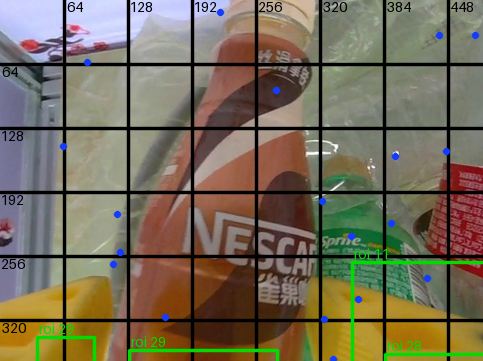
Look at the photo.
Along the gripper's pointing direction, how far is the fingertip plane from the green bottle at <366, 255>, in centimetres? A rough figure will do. Roughly 4 centimeters
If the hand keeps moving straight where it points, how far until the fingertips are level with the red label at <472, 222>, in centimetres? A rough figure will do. Roughly 2 centimeters
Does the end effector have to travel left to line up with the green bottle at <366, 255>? No
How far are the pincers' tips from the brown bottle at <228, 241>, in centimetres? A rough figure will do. Roughly 1 centimeter
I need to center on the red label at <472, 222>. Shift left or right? Right
